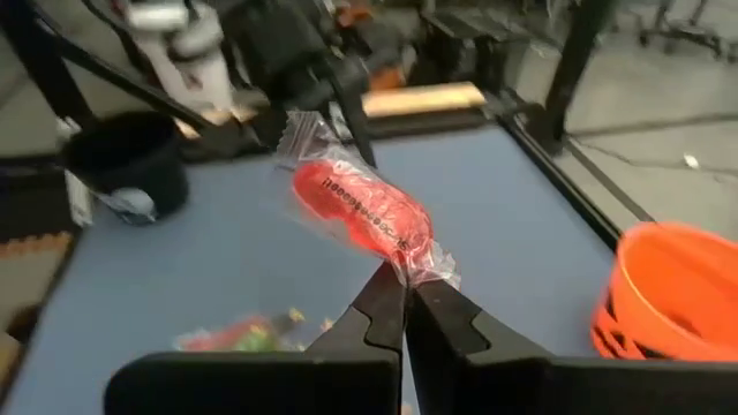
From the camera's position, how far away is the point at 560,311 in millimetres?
447

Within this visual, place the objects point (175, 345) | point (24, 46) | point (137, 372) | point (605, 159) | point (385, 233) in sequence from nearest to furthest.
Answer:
point (137, 372), point (385, 233), point (175, 345), point (24, 46), point (605, 159)

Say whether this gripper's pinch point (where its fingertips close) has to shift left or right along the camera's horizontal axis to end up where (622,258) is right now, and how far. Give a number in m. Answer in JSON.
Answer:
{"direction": "right", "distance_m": 0.232}

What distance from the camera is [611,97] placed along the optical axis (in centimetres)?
271.1

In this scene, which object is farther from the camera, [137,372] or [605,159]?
[605,159]

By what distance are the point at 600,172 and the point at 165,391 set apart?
7.815ft

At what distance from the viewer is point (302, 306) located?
1.470 feet

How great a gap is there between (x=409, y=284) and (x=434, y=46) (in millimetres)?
2519

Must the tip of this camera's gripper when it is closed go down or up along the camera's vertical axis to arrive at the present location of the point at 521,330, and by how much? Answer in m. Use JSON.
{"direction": "down", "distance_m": 0.120}

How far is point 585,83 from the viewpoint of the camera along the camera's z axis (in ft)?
9.41

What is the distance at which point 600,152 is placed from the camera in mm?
2192

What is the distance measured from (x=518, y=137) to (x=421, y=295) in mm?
694

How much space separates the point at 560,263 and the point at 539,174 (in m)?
0.19

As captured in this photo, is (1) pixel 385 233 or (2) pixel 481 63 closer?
(1) pixel 385 233

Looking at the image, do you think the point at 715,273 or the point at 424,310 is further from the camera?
the point at 715,273

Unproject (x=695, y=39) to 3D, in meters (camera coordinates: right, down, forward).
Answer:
(2.939, -1.540, 3.354)

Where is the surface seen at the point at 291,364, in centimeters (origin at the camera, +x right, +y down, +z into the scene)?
(-0.7, 1.4, 3.5)

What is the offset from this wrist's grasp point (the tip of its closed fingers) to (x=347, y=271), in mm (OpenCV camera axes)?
(-41, 62, 377)

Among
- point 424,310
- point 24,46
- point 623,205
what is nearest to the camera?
point 424,310

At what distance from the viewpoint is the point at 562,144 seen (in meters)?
2.17

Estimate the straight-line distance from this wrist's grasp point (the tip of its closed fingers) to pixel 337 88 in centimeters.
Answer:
21.5

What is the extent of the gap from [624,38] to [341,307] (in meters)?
4.35

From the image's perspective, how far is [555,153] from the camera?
214.4 cm

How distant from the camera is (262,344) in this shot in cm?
40.1

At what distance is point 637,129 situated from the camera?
2372 mm

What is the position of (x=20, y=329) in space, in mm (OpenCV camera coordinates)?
(-400, 136, 421)

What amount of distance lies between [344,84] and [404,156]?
38.9 cm
